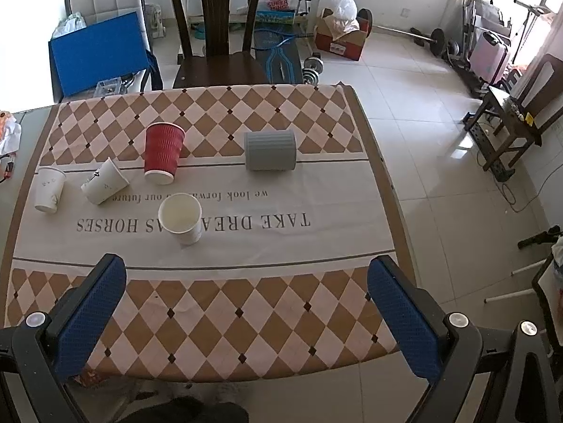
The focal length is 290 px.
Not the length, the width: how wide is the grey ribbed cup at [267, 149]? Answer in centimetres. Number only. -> 10.1
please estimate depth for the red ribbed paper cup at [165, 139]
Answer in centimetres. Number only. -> 58.5
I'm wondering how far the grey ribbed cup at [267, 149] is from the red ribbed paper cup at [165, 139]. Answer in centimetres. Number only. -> 21.0
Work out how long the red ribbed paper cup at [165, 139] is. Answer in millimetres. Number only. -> 131
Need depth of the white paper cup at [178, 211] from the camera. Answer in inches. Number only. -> 19.8
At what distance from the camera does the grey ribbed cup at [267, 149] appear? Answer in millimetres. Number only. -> 576
